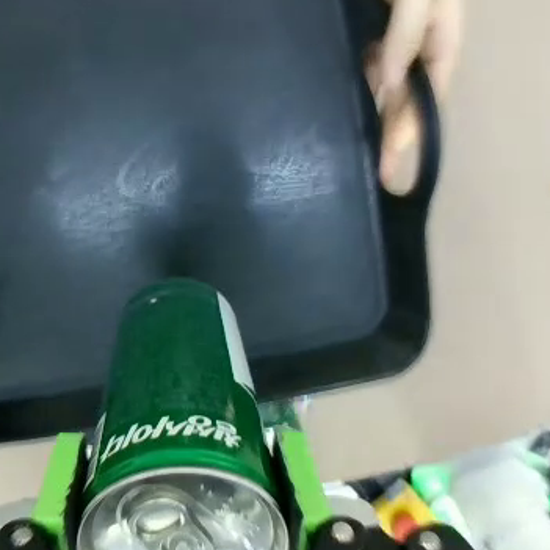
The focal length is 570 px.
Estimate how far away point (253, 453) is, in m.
0.13
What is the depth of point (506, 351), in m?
0.54
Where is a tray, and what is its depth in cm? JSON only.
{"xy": [91, 105], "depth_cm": 31.5}
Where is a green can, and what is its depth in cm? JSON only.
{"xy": [182, 528], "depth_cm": 11.5}
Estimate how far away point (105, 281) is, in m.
0.34
